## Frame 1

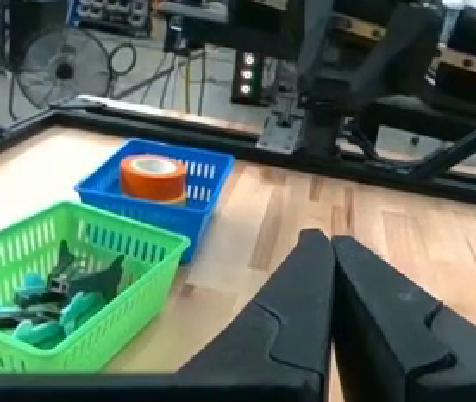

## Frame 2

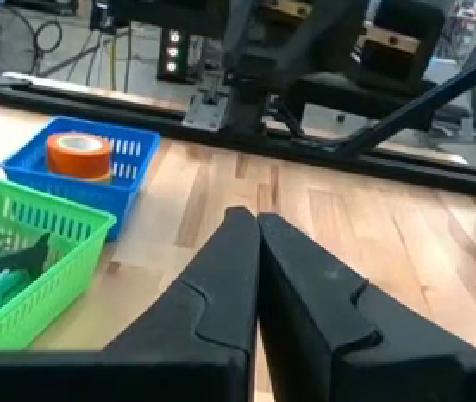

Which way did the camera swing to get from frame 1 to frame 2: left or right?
Right
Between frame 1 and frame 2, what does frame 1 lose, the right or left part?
Right
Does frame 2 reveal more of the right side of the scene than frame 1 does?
Yes
